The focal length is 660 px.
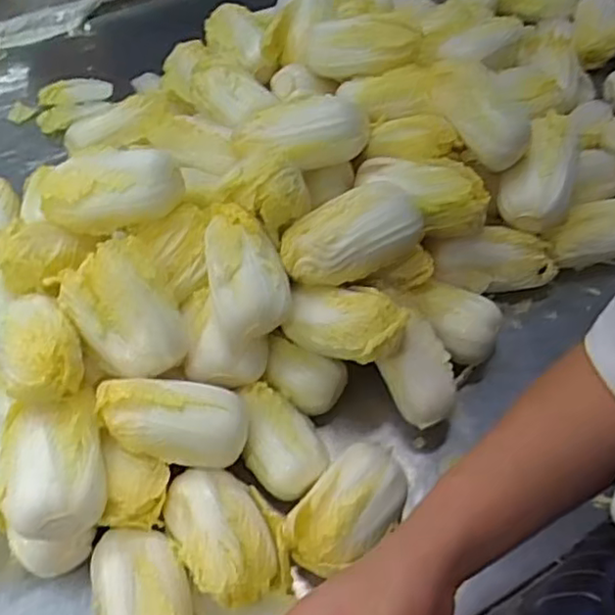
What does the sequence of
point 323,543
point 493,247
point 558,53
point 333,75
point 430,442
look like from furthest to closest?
point 558,53
point 333,75
point 493,247
point 430,442
point 323,543

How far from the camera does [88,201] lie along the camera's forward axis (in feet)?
2.046

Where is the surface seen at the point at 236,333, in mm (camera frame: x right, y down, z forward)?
(-66, 24, 606)

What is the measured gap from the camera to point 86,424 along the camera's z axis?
0.568 m

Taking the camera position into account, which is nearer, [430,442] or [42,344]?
[42,344]

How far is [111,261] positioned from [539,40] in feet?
2.502

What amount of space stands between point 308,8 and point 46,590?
751 mm

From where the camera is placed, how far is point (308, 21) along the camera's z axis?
857mm

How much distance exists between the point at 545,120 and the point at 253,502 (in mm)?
556

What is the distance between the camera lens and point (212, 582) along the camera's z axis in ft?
1.721

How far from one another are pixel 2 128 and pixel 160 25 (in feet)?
1.352

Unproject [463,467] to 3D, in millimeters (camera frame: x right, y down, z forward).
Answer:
(94, 97, 396)

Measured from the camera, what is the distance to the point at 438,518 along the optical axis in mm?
374

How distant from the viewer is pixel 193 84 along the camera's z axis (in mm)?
842

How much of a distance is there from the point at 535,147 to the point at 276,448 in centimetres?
45.8

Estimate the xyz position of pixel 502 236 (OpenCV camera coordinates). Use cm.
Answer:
(22.6, -8.2, 76.0)

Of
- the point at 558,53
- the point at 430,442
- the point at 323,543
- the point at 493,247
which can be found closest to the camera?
the point at 323,543

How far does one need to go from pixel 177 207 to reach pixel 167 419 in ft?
0.722

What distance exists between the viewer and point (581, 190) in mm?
832

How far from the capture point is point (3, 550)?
1.955 ft

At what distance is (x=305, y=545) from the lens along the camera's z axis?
22.38 inches

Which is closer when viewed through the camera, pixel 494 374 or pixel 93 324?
pixel 93 324
